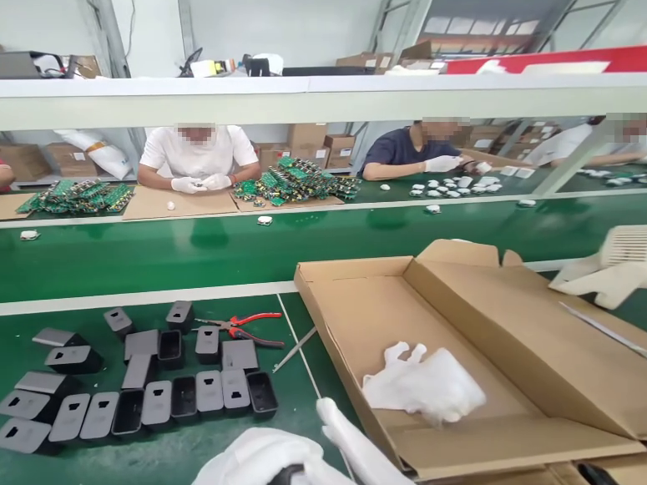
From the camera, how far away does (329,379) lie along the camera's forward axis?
16.18 inches

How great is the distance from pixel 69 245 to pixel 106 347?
0.699m

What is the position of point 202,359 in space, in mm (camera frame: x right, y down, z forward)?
(-177, 238, 358)

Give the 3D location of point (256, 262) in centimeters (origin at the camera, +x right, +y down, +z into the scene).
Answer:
(-36.0, 14.6, 143.2)

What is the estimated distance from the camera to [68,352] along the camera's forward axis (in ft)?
0.912

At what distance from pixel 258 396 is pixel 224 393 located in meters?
0.076

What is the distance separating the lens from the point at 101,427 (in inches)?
8.70

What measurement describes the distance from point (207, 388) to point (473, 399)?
1.073 feet

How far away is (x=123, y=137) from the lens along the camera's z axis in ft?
7.709

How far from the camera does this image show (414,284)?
632mm

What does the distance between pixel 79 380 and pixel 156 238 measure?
83.6 cm

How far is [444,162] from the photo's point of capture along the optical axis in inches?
53.17

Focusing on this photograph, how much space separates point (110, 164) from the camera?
2369 millimetres

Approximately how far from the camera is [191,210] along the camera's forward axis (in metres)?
0.822

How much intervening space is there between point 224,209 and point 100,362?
0.678m

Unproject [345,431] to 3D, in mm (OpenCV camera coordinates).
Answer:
(15, 171, 187)

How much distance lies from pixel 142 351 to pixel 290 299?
0.301 metres

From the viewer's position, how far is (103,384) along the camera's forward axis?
0.969 feet
